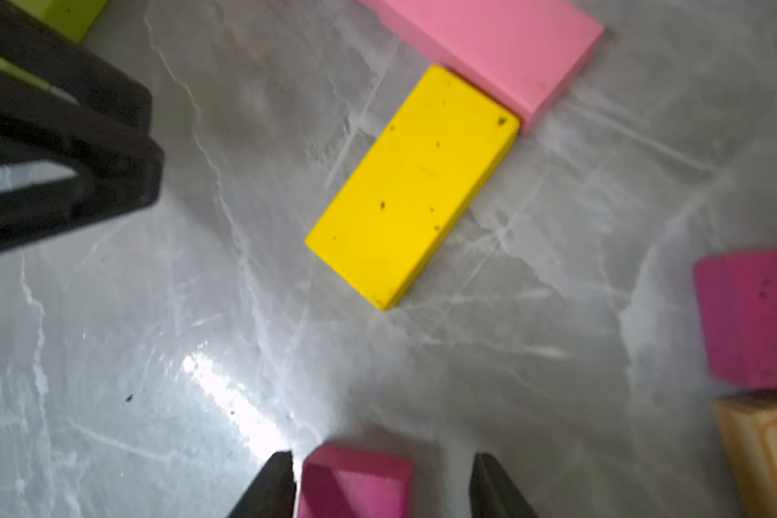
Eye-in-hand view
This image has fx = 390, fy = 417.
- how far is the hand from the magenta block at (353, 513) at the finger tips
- 0.5 inches.
